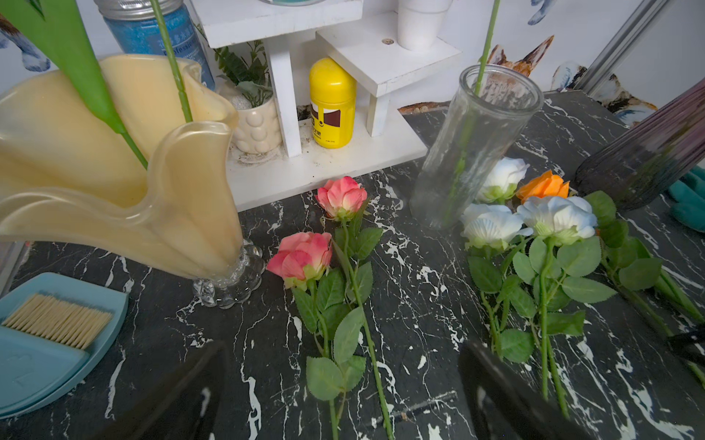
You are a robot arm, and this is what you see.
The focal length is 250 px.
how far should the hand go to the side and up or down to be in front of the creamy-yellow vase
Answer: 5in left / 2in up
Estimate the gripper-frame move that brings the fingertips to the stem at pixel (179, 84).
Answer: 5in left / 3in up / 5in forward
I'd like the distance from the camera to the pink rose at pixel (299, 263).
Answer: About 12in
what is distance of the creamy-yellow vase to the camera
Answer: About 4in
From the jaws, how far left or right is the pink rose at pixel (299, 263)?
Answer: 2in left
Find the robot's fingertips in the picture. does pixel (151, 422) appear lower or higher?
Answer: Lower
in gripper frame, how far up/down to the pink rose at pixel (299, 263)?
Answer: 4in down
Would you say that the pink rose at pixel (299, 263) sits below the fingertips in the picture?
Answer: No
